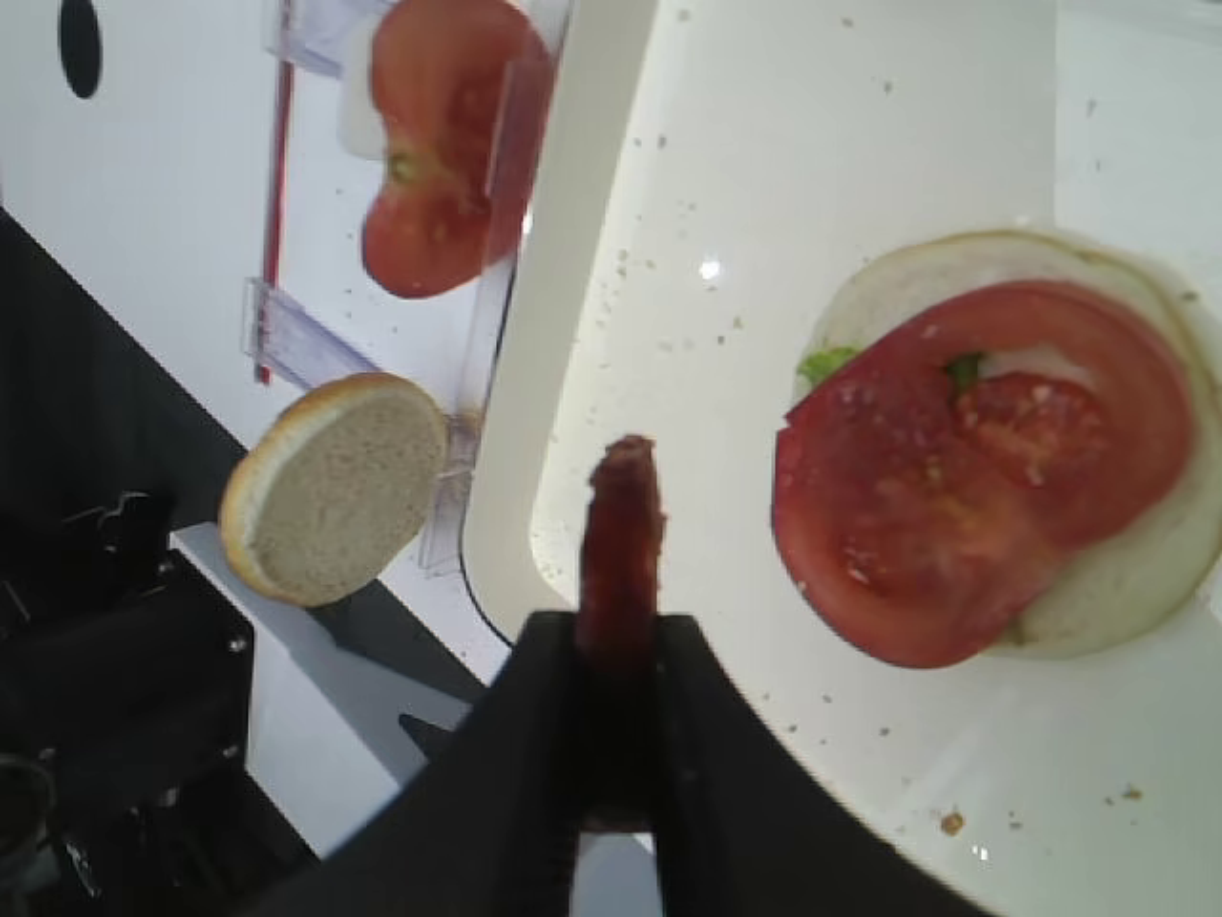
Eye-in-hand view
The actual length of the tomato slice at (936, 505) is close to 9 centimetres.
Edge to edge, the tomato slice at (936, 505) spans 6 centimetres.
